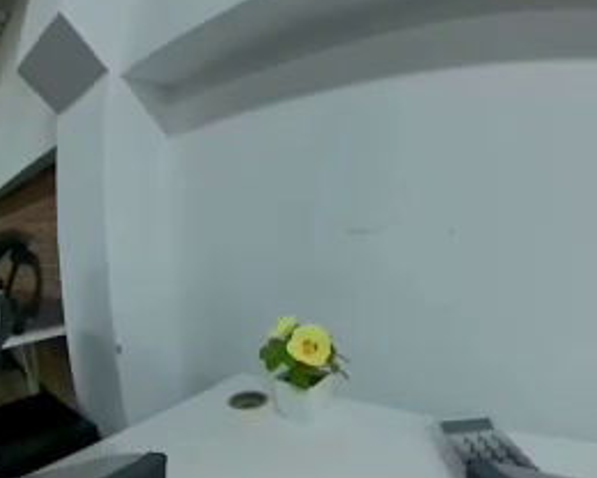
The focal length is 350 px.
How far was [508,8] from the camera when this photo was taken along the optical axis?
48.8 cm

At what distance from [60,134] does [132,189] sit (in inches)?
16.80

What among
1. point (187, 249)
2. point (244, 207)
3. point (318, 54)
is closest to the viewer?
point (318, 54)

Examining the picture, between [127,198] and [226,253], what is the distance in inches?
11.97

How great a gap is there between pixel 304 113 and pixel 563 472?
750mm

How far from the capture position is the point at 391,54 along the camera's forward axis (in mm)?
609

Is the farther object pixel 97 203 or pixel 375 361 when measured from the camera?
pixel 97 203

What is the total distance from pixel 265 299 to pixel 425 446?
48.7cm

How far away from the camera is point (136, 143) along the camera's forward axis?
0.888m

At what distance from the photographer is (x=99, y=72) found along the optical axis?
32.98 inches

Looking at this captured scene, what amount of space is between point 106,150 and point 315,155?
0.531m

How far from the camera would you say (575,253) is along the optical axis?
1.451ft

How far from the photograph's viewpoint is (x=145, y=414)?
85.8cm

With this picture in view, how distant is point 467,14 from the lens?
1.731 feet

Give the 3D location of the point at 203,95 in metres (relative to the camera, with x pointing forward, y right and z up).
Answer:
(0.890, -0.250, 0.380)

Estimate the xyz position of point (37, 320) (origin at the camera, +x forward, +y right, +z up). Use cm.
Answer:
(120.9, -106.5, -29.7)

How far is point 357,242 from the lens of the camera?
2.147 ft

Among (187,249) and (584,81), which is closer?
(584,81)

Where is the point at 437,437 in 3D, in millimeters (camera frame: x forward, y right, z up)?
(403, 190, -268)

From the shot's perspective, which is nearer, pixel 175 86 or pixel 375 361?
pixel 375 361

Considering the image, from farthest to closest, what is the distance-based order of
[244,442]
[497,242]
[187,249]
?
1. [187,249]
2. [497,242]
3. [244,442]

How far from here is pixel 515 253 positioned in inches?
19.49

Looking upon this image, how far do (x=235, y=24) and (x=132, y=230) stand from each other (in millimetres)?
553
